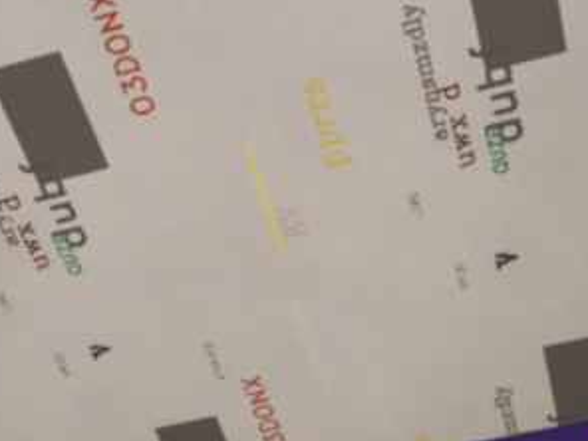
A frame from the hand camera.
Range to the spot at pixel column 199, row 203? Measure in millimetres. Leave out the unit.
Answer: 198
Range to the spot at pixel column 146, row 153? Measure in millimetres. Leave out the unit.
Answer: 194
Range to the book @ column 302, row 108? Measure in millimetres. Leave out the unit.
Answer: 188
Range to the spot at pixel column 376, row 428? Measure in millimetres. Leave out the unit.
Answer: 225
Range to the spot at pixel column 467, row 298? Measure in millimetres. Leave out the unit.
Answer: 207
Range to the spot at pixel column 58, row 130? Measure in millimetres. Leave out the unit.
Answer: 192
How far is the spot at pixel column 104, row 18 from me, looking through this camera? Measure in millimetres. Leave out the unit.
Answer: 181
